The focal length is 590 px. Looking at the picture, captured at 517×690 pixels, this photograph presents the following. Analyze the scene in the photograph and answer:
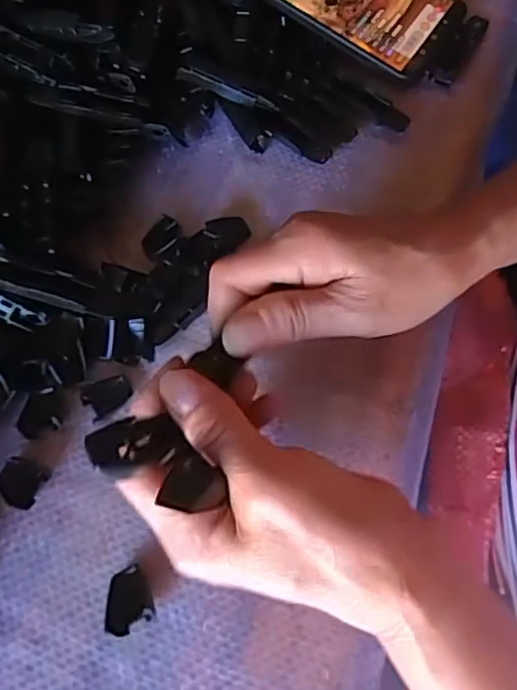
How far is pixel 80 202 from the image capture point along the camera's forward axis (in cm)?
32.9

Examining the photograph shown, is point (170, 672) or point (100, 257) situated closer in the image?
point (170, 672)

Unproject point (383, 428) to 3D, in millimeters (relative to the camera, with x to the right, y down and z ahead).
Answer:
(62, 34, 298)

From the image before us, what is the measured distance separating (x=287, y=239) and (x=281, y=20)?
0.640 feet

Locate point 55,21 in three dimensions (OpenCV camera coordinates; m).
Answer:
(-0.107, -0.170, 0.283)

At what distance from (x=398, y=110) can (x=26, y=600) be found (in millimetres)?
312

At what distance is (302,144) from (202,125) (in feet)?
0.227

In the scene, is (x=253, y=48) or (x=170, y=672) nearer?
(x=170, y=672)

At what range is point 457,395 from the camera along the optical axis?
1.325 feet

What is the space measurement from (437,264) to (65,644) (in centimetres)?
23.0

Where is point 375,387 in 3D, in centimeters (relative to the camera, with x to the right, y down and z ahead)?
(5.9, 1.5, 30.1)

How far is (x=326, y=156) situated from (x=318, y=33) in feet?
0.284

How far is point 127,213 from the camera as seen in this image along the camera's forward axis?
34.7cm

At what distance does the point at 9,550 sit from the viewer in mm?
320

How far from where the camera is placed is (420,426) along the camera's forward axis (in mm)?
302

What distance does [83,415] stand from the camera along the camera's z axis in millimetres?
328

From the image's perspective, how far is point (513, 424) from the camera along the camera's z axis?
15.00 inches

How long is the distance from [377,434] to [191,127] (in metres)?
0.215

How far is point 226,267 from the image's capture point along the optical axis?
0.811 ft

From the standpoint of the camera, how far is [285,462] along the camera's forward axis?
0.224m
